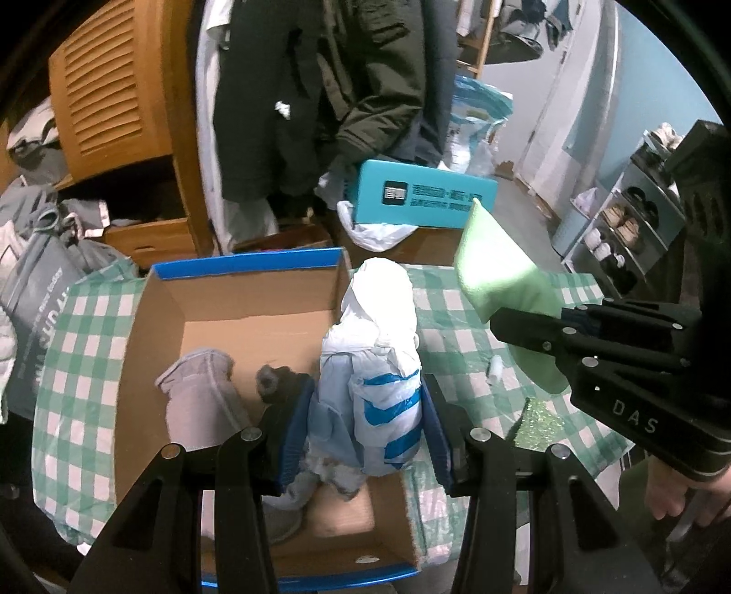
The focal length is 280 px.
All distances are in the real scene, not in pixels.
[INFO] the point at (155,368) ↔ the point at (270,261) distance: 17.4 cm
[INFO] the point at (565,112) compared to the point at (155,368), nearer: The point at (155,368)
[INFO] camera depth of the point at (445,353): 36.2 cm
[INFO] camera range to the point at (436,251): 70.4 cm
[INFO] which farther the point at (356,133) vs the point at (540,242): The point at (540,242)
